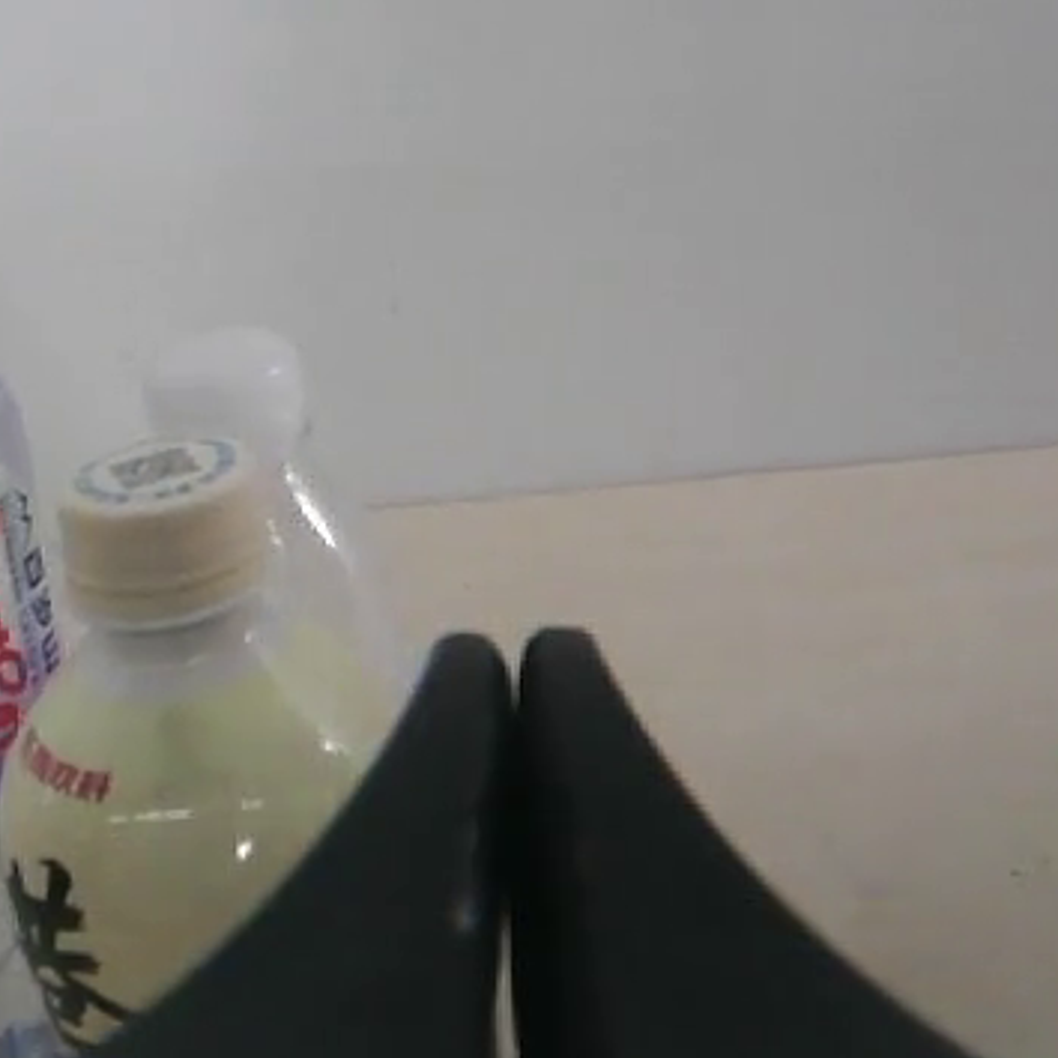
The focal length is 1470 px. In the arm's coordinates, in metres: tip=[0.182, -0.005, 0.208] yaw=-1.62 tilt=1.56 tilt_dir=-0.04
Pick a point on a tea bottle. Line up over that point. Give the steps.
Tea bottle: pixel (174, 766)
Going straight down, the gripper lands: below the image
Gap right in the image ≈ -0.055 m
Gap up in the image ≈ 0.078 m
Image right, in the arm's axes = (cos(yaw), sin(yaw)) = (cos(-1.62), sin(-1.62)) = (-0.049, -0.999)
Image up, in the arm's axes = (-sin(yaw), cos(yaw)) = (0.999, -0.049)
Move = gap right · image right + gap up · image up = -0.055 · (-0.049, -0.999) + 0.078 · (0.999, -0.049) = (0.081, 0.051) m
New position = tip + move = (0.182, -0.005) + (0.081, 0.051) = (0.263, 0.046) m
Length of the move = √(0.081² + 0.051²) = 0.096 m
Lined up to begin with (within 0.02 m)? 0.096 ≥ 0.02, so no
